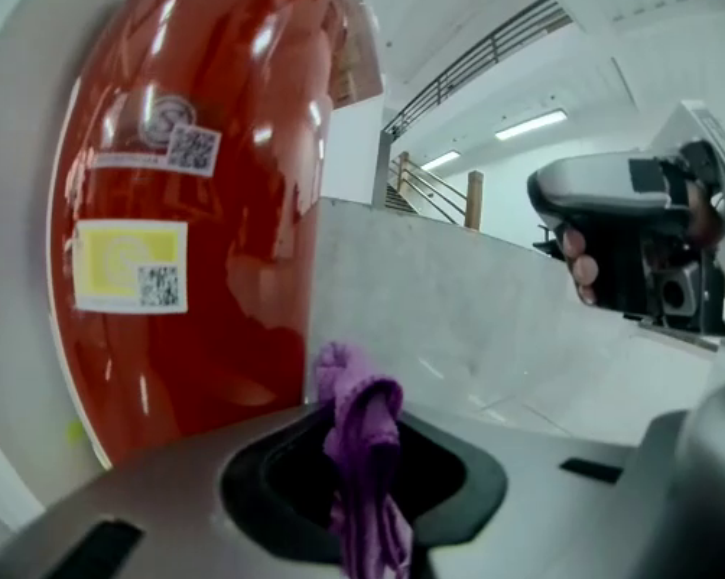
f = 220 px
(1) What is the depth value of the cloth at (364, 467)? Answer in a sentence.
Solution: The distance from the camera to the cloth at (364, 467) is 2.9 inches.
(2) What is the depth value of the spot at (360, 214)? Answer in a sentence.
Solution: The distance from the camera to the spot at (360, 214) is 8.3 inches.
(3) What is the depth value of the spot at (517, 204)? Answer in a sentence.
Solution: The distance from the camera to the spot at (517, 204) is 117.7 inches.
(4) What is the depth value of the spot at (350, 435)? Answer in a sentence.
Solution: The distance from the camera to the spot at (350, 435) is 3.1 inches.
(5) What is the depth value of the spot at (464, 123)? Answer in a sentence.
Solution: The distance from the camera to the spot at (464, 123) is 113.5 inches.
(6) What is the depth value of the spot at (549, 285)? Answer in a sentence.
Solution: The distance from the camera to the spot at (549, 285) is 13.9 inches.
